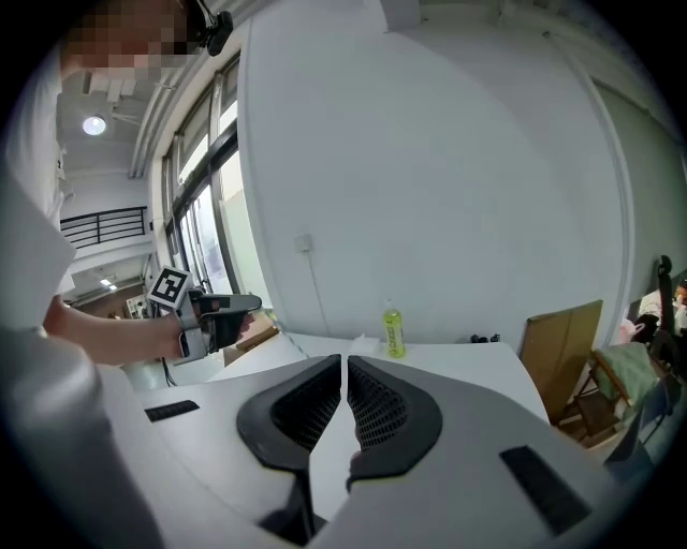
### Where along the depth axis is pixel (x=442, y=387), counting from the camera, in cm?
6.2 centimetres

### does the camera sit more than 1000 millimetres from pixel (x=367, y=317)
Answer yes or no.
no

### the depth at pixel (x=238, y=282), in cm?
156.1 centimetres

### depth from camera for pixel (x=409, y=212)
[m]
0.606 metres

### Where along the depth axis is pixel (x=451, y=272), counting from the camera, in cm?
59.5 centimetres

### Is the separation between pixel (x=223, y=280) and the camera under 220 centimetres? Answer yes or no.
yes

